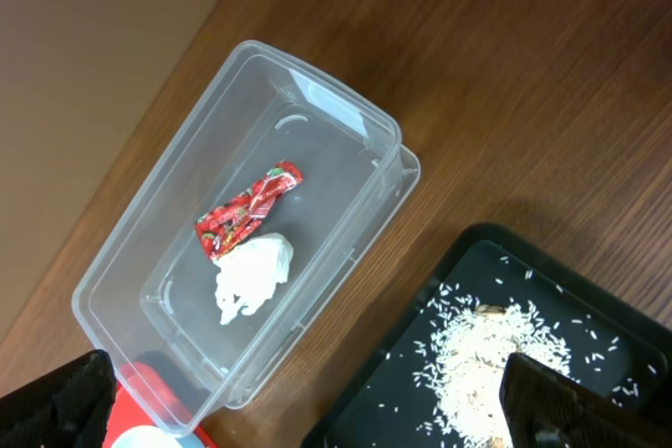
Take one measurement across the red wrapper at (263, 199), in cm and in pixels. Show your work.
Real size ~ 13.4 cm
Edges: (200, 244), (300, 174)
Apparent size = sqrt((300 - 200)**2 + (244 - 174)**2) = 122 px
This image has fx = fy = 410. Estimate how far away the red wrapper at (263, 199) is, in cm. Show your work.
Depth = focal length * real size / apparent size = 410 * 13.4 / 122 = 45.0 cm
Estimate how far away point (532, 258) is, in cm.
33.9
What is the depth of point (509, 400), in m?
0.09
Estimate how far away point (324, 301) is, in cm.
40.6
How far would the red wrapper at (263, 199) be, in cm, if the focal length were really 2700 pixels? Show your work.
Depth = focal length * real size / apparent size = 2700 * 13.4 / 122 = 296.6 cm
